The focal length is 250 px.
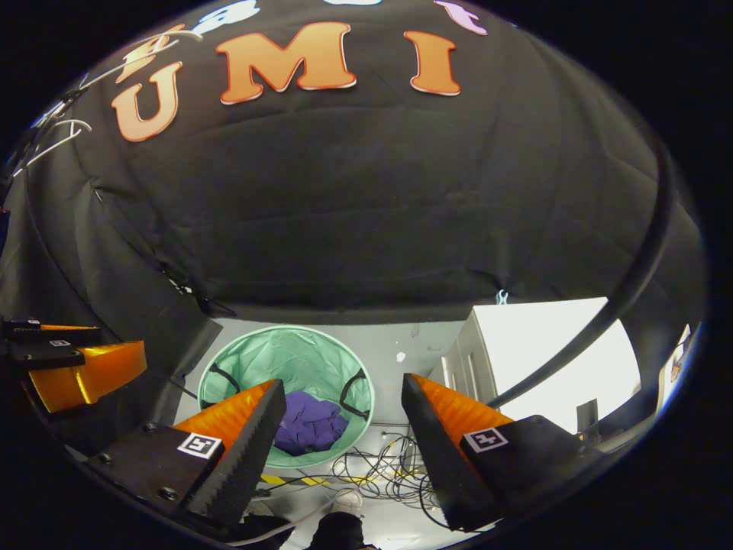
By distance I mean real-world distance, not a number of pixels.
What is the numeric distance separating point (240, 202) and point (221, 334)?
831 mm

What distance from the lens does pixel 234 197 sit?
26.32 inches

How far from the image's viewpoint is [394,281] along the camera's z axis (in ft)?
3.419

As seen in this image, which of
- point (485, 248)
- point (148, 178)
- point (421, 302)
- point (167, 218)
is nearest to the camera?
point (148, 178)

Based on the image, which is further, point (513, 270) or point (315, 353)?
point (513, 270)

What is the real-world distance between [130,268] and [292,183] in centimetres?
75.6

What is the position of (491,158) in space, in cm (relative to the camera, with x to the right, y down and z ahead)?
(41.7, -42.4, 63.4)

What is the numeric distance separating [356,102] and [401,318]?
1076mm

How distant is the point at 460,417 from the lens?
9.1 centimetres

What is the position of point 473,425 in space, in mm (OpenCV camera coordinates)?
(51, 75, 82)

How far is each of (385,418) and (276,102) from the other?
1284mm

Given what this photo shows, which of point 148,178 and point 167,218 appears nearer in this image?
point 148,178

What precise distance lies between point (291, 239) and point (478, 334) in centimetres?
67.9

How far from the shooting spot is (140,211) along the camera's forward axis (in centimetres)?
61.4

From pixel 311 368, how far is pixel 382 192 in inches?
26.03

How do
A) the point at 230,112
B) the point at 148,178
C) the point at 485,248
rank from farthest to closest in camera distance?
the point at 485,248 → the point at 148,178 → the point at 230,112

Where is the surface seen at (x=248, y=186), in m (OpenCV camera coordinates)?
(-0.356, -0.315, 0.649)

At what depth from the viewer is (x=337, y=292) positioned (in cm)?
107.0

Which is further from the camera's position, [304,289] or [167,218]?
[304,289]

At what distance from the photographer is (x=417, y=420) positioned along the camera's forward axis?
109 millimetres

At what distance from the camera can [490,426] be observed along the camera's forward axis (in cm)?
7.8

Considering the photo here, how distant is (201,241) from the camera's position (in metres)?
0.775

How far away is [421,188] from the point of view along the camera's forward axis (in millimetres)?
720
